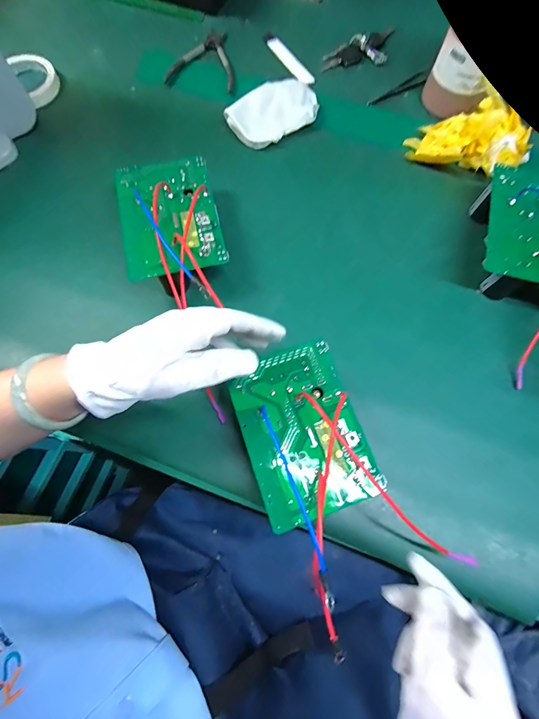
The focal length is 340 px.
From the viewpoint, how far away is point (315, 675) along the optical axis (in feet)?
1.397

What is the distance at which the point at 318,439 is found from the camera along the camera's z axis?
1.069ft

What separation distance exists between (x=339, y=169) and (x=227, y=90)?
22.0cm

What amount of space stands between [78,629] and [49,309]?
0.371 meters

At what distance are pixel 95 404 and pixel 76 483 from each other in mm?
544

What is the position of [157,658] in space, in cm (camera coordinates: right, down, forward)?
(-8.7, 23.2, 26.5)

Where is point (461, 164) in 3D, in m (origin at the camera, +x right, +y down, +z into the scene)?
(0.274, -0.278, 0.488)

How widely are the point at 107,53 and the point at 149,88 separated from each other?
117 millimetres

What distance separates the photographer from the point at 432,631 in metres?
0.235

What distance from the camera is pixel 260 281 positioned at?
0.438 m

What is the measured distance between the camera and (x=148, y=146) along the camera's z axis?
1.578 feet

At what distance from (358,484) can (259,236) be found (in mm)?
328

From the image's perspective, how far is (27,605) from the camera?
22.8cm

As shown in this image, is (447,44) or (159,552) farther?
(447,44)

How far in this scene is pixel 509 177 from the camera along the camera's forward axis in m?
0.421

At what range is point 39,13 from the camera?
586mm

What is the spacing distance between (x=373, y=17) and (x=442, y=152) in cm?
34.7

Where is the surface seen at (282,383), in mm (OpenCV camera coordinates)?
(13, 25, 343)

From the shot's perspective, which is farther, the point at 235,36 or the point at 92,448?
the point at 92,448

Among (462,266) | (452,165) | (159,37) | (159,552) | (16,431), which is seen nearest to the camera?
(16,431)

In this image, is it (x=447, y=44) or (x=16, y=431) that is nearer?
(x=16, y=431)

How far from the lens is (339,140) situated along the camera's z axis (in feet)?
1.639

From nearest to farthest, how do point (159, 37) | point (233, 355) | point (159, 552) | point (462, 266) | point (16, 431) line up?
point (233, 355), point (16, 431), point (159, 552), point (462, 266), point (159, 37)
